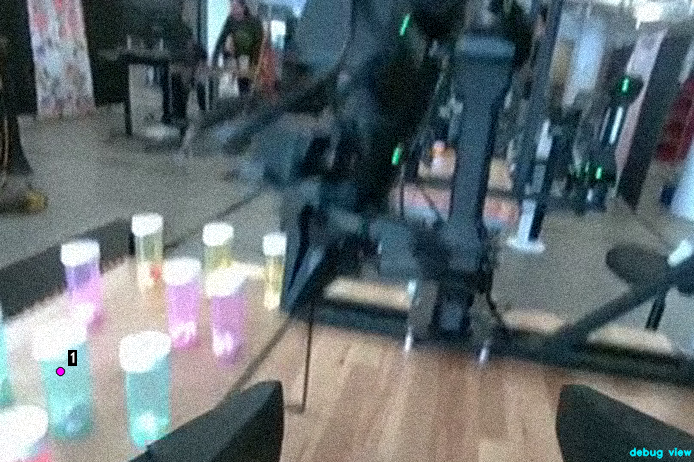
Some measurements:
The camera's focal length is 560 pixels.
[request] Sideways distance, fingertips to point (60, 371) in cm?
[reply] left: 18.7 cm
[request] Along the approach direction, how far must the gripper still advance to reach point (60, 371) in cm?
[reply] about 17.7 cm
